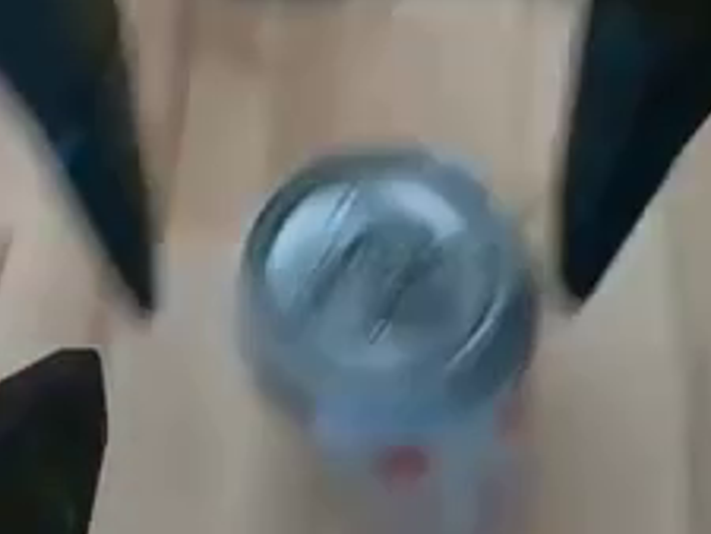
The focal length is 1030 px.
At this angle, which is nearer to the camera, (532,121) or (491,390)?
(491,390)

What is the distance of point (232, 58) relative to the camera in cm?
38.4

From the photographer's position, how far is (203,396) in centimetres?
32.5

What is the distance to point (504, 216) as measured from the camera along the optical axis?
204mm

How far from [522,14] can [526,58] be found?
20 millimetres

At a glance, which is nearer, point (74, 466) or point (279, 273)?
point (74, 466)

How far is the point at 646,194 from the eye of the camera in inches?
6.83

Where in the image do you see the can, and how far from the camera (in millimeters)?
(390, 304), 197 millimeters

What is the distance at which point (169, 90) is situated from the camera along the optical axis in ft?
1.25

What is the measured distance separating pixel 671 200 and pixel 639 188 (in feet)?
0.57

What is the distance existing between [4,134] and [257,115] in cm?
9.7

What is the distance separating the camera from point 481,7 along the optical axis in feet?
1.25

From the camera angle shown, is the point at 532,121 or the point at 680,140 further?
the point at 532,121

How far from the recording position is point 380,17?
385 mm

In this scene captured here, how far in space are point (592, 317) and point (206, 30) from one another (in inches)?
7.23

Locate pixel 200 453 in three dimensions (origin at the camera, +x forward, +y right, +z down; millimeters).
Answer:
(317, -48, 57)

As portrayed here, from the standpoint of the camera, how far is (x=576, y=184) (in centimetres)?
18.4

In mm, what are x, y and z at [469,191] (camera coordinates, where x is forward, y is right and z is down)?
(205, 23, -15)
